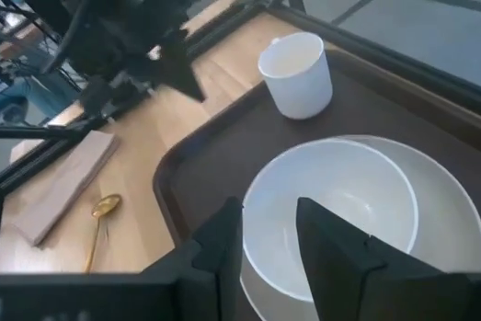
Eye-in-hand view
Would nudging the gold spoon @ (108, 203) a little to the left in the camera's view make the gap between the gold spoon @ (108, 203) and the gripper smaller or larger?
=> Larger.
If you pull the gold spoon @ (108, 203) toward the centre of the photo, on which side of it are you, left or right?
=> Right.
